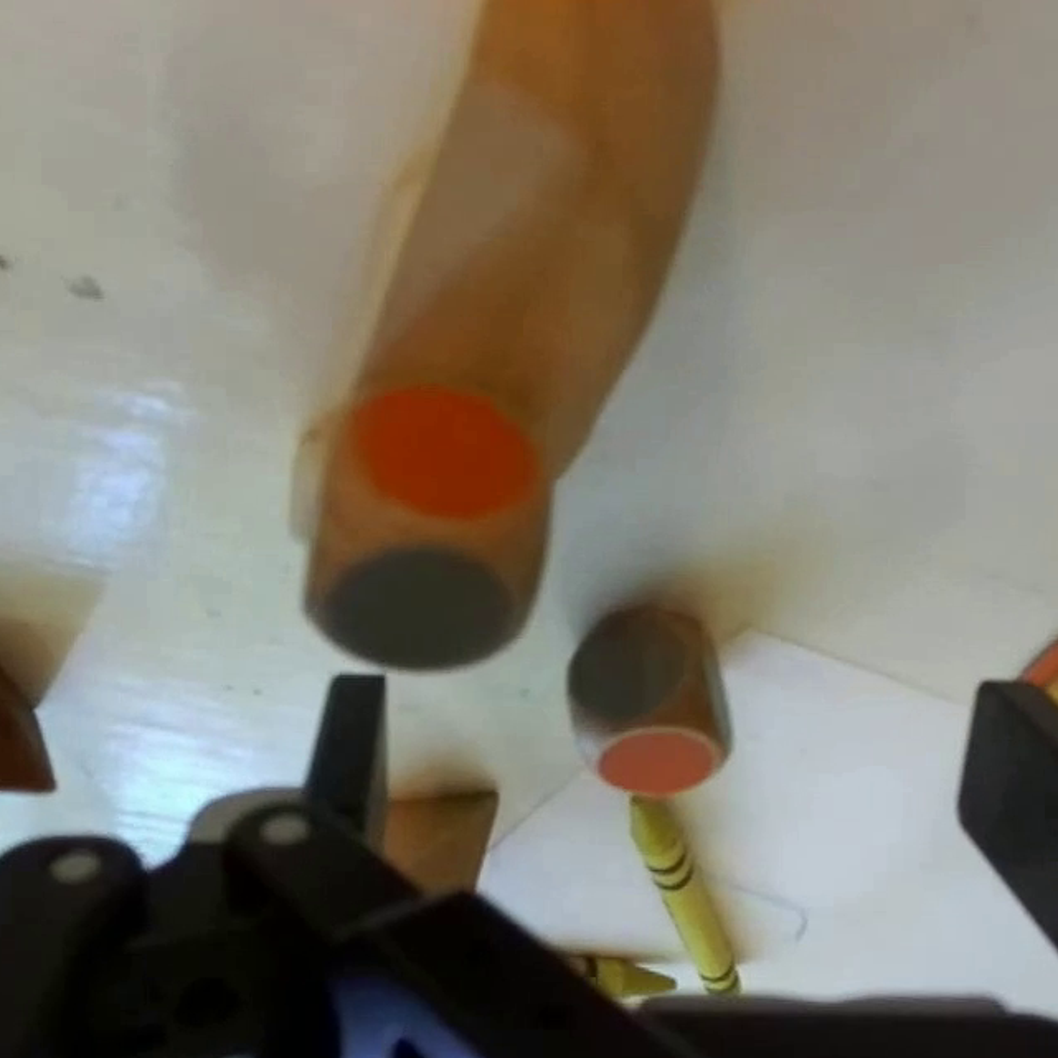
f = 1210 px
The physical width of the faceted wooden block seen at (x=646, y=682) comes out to 2.1 centimeters.
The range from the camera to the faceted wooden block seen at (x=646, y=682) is 16.2 centimeters.
